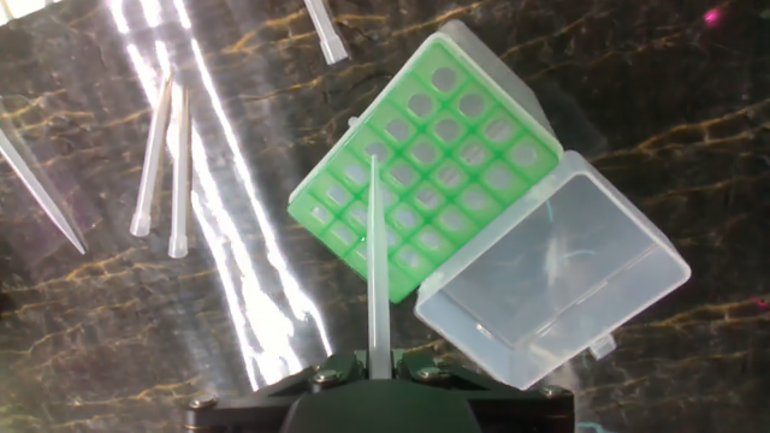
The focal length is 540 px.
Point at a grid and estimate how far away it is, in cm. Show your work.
Location: (461, 152)
Edges: (344, 260), (499, 95)
Size in the image = √((499 - 344)² + (260 - 95)²) = 226 px
True size ≈ 12.1 cm
Depth = focal length · true size / size in the image = 540 · 12.1 / 226 = 28.9 cm
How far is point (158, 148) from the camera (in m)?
0.446
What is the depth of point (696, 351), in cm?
43.4
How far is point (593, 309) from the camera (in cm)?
40.3
